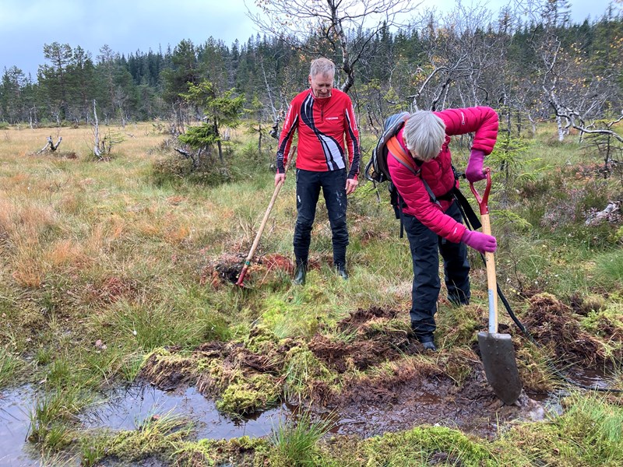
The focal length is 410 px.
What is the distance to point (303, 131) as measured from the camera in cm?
413

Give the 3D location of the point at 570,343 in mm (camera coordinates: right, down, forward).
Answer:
(1921, 817, 3041)

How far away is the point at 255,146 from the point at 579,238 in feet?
33.4

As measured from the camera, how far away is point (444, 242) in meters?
3.18

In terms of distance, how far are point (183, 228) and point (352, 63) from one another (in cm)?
340

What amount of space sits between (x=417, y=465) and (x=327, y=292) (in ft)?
6.88

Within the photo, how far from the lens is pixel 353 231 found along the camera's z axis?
555 centimetres

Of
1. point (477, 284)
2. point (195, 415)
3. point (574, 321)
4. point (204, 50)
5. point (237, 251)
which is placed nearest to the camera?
point (195, 415)

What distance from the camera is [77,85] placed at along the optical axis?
38469mm

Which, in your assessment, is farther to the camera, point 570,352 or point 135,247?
point 135,247

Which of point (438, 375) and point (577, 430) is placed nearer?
point (577, 430)

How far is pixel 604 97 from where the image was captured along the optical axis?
16.3 m

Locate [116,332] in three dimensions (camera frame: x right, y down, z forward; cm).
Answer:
(-163, 83, 344)

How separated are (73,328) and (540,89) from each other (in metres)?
18.1

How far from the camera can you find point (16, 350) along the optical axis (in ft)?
10.8

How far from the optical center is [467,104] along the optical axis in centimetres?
1517

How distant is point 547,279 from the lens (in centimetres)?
397

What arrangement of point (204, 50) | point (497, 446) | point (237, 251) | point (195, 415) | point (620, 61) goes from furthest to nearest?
point (204, 50), point (620, 61), point (237, 251), point (195, 415), point (497, 446)

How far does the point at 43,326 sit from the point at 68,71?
1670 inches

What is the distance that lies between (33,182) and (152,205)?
144 inches

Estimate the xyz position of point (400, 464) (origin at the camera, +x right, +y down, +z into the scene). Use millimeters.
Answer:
(458, 1186, 2105)

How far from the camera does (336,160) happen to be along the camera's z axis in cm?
410
